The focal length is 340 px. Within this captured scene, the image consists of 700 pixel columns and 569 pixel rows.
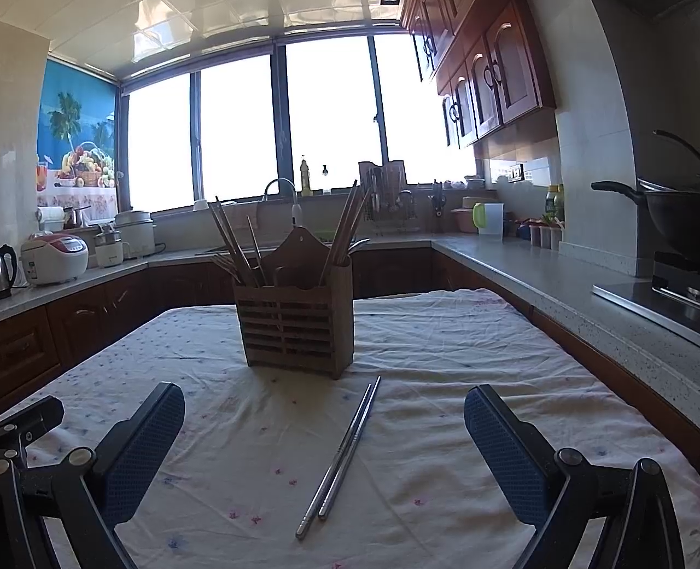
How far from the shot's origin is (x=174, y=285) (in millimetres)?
1543

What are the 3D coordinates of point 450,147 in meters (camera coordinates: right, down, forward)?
(0.616, -0.821, 1.856)

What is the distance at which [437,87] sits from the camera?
68.25 inches

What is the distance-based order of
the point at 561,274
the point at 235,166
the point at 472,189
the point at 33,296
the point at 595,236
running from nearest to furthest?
1. the point at 561,274
2. the point at 595,236
3. the point at 33,296
4. the point at 472,189
5. the point at 235,166

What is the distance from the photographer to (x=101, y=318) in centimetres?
115.8

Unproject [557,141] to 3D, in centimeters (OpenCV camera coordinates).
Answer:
(88.6, -59.3, 113.1)

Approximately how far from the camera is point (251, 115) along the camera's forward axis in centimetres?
207.1

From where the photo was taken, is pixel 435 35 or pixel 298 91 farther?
pixel 298 91

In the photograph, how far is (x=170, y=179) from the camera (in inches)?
84.80

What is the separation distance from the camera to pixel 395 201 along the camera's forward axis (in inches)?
69.63

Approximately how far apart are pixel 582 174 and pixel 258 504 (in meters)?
1.007

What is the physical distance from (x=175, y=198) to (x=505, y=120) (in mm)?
2173

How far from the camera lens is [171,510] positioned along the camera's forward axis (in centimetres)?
18.5

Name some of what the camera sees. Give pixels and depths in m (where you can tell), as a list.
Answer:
- stove (685, 284)
- flowered tablecloth (452, 405): 0.325 m
- slatted wooden utensil holder (296, 331): 0.413 m

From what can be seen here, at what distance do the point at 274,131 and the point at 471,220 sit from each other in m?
1.408

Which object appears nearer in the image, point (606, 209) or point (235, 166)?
point (606, 209)

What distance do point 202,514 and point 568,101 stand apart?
44.92 inches

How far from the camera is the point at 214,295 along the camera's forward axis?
154.7 cm
